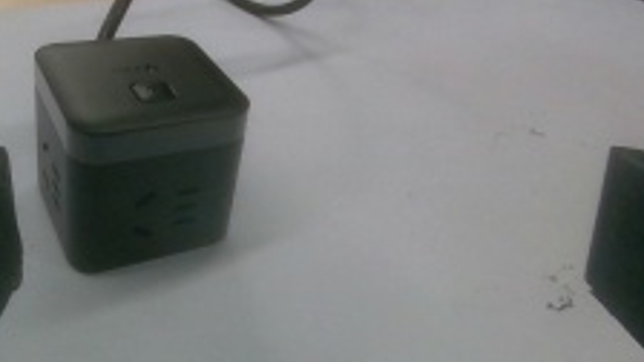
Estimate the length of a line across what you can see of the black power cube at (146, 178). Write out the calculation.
Physical size ≈ 7.7 cm
Opposite edges: (138, 38), (151, 256)
Apparent size = √((151 - 138)² + (256 - 38)²) = 218 px
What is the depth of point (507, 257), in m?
0.244
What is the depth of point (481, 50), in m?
0.415
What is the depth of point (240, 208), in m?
0.246
